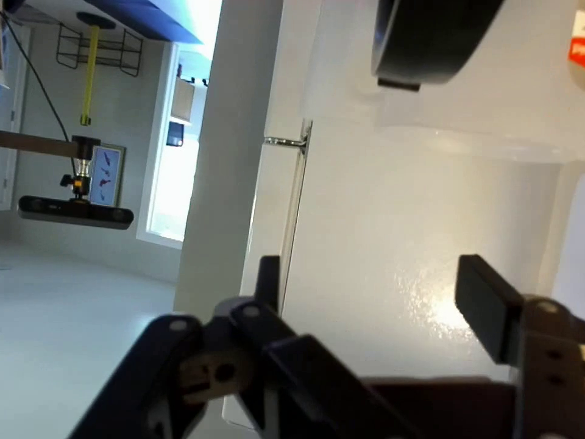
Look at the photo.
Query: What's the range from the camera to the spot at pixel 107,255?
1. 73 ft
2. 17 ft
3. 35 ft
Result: 2
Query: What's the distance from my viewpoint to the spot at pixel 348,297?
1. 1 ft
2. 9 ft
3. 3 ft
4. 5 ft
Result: 3
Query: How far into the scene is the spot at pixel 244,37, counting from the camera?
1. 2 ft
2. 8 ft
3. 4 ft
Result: 3
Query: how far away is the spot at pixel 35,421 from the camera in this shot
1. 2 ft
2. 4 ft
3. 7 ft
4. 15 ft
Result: 3
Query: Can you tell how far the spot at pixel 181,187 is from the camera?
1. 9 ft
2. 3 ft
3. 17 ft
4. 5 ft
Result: 3
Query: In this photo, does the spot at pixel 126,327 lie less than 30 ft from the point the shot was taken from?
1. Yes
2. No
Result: 1
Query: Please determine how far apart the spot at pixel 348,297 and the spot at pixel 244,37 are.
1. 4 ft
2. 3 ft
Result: 2
